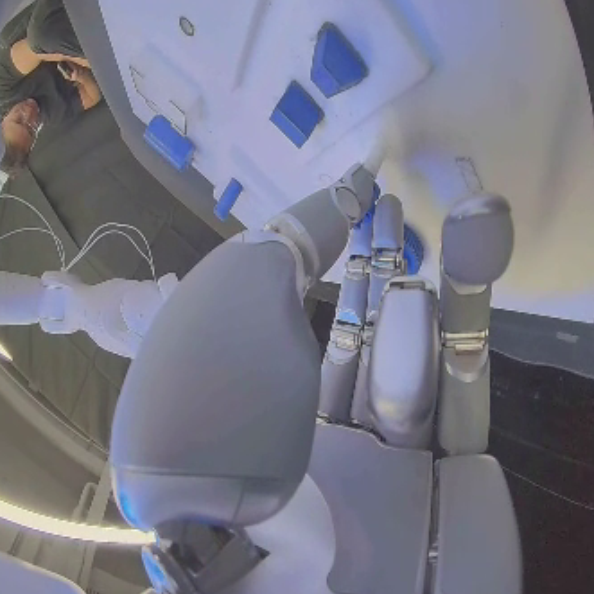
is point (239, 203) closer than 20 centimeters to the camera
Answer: no
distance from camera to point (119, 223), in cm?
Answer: The distance from the camera to point (119, 223) is 108.1 centimeters.
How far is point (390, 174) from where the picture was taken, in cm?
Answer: Along the camera's viewing axis, point (390, 174) is 12.9 centimeters out.
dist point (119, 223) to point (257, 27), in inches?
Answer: The Euclidean distance from point (119, 223) to point (257, 27) measures 54.4 inches.
